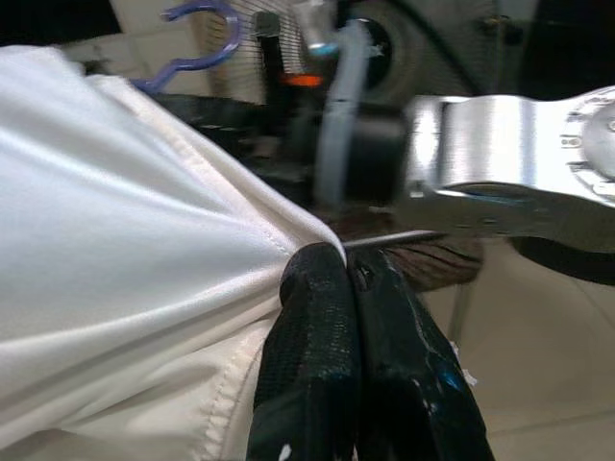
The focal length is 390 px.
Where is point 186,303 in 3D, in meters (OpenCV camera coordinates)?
(-0.029, 0.017, 0.096)

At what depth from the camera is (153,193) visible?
10.4cm

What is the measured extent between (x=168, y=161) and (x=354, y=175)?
0.079 metres

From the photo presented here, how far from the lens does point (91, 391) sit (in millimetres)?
93

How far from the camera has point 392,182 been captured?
162mm

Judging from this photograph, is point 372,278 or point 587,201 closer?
point 372,278

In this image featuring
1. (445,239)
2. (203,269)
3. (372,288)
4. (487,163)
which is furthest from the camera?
(445,239)

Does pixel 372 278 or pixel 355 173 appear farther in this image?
pixel 355 173

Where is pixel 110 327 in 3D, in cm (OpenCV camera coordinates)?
(-4.5, 2.2, 9.1)

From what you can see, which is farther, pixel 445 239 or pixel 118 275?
pixel 445 239

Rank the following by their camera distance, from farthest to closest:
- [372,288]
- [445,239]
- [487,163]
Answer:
1. [445,239]
2. [487,163]
3. [372,288]

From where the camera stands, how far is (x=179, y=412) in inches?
3.69

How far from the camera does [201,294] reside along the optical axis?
3.83 inches

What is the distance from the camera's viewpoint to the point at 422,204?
0.532 feet

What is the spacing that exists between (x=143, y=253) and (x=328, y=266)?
0.151 feet

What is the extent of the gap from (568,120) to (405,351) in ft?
0.456

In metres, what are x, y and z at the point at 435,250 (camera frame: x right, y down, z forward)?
(0.252, 0.034, 0.758)

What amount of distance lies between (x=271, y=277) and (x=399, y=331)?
44 mm

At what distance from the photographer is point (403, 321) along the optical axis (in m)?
0.065

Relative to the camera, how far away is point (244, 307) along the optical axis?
0.099 metres

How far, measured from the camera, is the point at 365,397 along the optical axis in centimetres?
6.2

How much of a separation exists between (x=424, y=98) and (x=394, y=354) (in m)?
0.131
